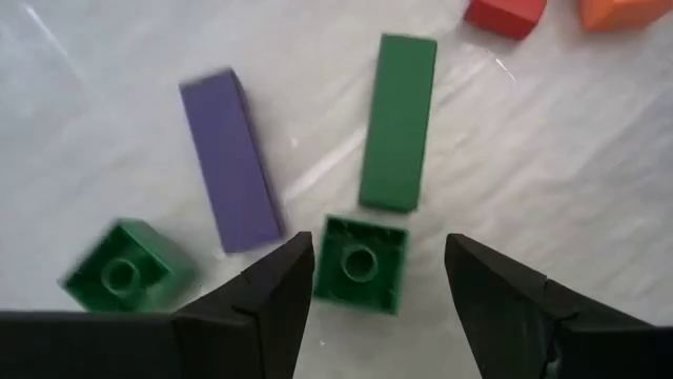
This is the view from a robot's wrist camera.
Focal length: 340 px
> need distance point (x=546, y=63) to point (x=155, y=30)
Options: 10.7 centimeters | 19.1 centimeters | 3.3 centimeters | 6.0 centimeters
19.1 centimeters
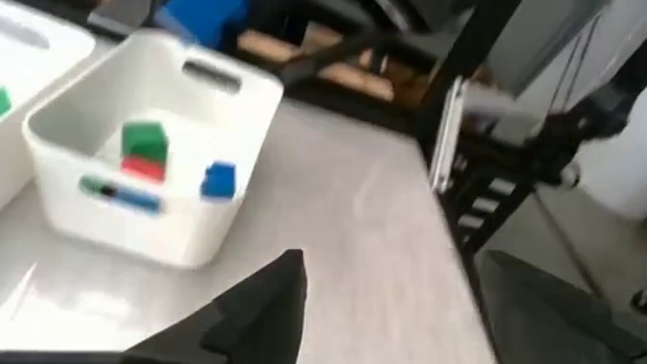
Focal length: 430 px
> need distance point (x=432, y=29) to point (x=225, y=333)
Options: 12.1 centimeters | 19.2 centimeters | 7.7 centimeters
19.2 centimeters
